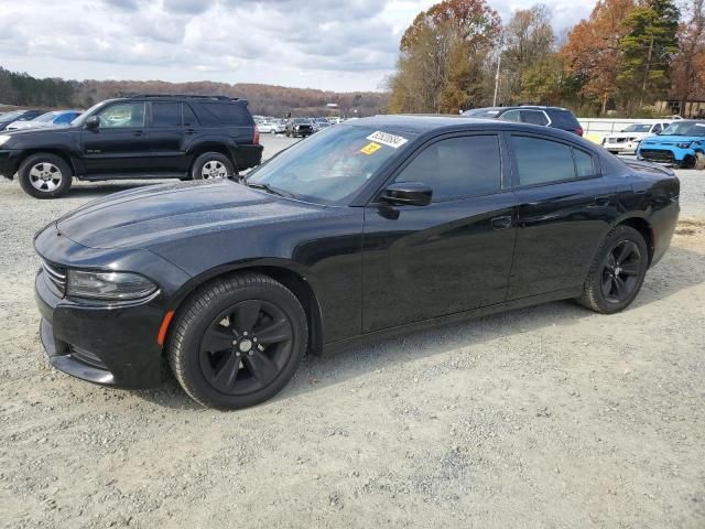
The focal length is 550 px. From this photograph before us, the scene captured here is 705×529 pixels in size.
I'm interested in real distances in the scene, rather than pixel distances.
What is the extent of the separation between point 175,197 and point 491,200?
2.11 metres

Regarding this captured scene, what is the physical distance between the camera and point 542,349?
3.97 metres

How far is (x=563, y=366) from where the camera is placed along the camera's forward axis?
372 cm

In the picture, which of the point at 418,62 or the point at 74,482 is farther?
the point at 418,62

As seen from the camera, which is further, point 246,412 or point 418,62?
point 418,62

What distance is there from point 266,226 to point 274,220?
0.08 m

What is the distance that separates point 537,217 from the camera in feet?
13.0

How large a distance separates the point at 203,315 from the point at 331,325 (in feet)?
2.56

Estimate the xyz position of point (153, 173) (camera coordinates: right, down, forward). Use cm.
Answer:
(-359, -164, 997)

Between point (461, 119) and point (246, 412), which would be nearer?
point (246, 412)

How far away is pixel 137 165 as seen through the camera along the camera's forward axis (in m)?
9.84

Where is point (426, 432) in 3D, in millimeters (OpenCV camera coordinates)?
(394, 890, 2924)

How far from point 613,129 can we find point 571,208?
31.2m

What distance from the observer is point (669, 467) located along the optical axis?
8.86ft

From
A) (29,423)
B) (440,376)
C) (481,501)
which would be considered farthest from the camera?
(440,376)

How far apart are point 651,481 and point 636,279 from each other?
259 cm

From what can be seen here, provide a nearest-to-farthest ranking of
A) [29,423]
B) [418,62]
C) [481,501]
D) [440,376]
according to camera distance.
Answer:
[481,501] < [29,423] < [440,376] < [418,62]

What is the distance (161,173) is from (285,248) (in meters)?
7.76

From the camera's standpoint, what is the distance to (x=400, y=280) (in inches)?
136

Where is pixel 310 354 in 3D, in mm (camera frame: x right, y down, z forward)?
(-280, 592, 3641)

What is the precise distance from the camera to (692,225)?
841 cm

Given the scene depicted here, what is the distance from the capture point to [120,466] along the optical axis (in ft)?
8.47

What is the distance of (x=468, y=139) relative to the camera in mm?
3822
